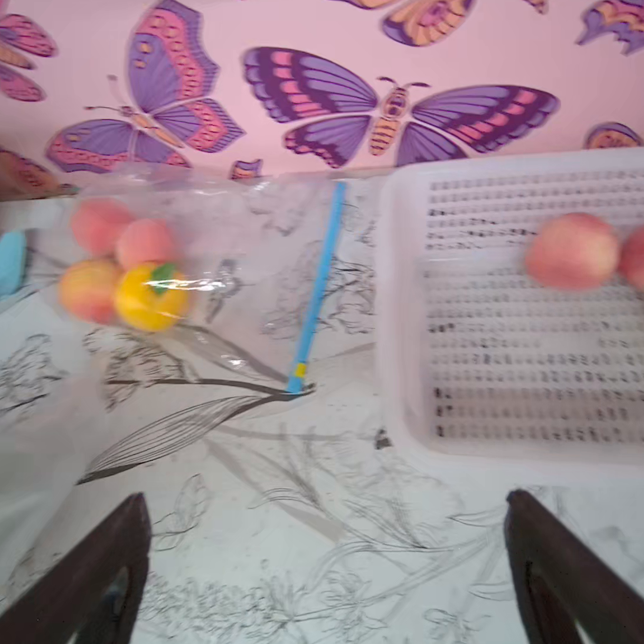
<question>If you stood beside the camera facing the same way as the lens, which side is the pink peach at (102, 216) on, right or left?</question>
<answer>Left</answer>
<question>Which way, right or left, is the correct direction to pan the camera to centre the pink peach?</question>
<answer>Left</answer>
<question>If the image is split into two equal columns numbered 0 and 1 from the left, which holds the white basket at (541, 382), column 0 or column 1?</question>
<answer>Column 1</answer>
